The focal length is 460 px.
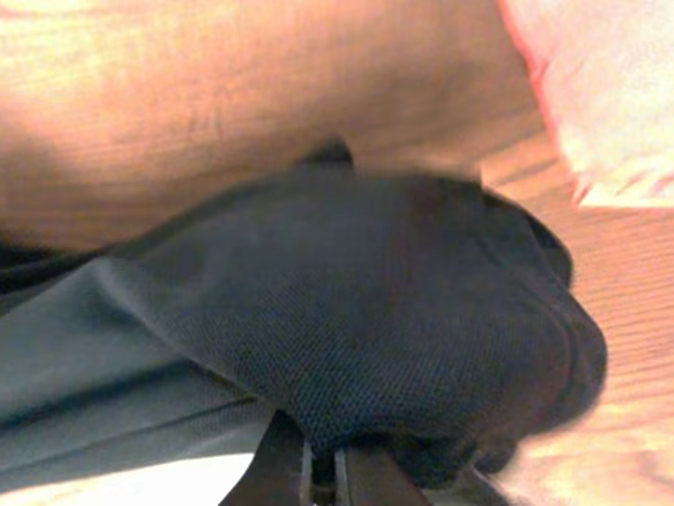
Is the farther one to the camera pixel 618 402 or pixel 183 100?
pixel 183 100

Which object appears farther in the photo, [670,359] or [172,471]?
[172,471]

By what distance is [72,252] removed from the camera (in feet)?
1.21

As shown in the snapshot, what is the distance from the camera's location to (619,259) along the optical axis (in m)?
0.32

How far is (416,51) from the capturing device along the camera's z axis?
1.114 feet

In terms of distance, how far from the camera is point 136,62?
1.207ft

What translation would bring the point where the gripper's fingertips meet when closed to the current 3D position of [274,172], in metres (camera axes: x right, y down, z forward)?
(-0.045, -0.097, 0.255)

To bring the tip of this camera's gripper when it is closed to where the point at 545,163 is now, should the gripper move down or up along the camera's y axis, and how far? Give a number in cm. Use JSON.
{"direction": "up", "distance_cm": 9.7}

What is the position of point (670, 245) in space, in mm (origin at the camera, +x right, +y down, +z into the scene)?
(225, -5, 314)

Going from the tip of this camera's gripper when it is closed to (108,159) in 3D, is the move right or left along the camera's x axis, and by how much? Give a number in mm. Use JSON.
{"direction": "left", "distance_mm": 185}

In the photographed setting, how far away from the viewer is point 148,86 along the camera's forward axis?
36.6 cm

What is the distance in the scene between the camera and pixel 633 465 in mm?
313

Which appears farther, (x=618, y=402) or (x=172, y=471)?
(x=172, y=471)

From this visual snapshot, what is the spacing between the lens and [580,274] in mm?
321

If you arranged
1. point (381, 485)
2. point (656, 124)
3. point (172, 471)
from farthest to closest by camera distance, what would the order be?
1. point (172, 471)
2. point (656, 124)
3. point (381, 485)

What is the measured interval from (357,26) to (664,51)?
0.688 ft

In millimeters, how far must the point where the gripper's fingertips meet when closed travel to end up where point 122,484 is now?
347

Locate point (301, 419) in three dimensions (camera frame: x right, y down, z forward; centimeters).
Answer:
(-0.6, 2.8, 7.7)

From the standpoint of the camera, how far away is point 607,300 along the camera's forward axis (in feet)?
1.04

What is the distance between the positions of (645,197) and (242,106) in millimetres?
296

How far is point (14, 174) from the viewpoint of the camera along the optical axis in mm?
379

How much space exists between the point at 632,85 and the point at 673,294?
14.4cm

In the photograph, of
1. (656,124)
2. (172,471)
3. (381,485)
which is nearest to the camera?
(381,485)

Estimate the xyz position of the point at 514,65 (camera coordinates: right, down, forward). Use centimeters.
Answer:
(12.8, -13.5, 33.0)

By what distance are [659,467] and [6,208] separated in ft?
1.76

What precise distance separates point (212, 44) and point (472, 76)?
0.20m

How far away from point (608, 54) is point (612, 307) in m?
0.17
